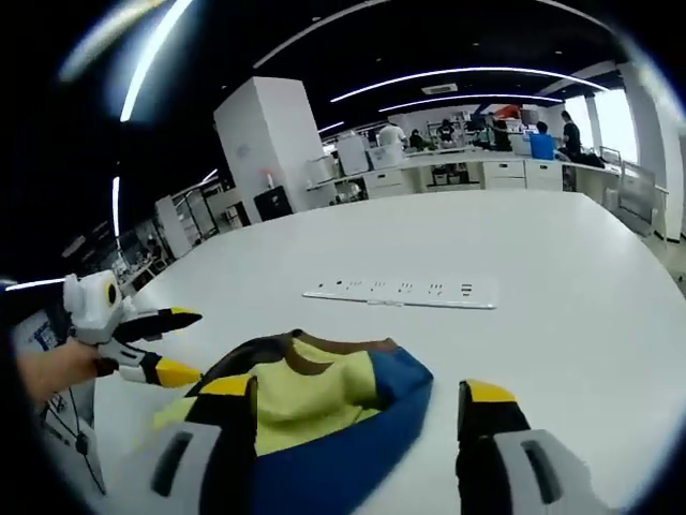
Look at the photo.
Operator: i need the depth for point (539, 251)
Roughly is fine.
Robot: approximately 11 in
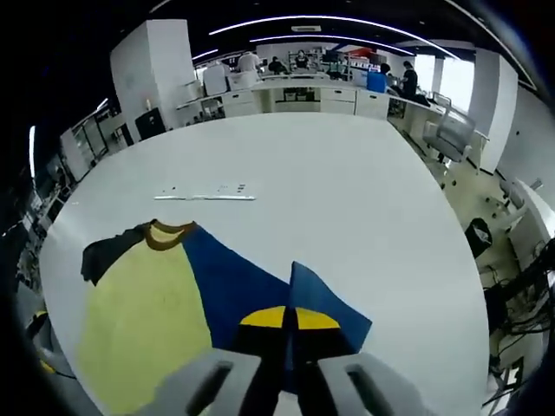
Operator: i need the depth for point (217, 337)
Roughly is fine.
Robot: approximately 7 in
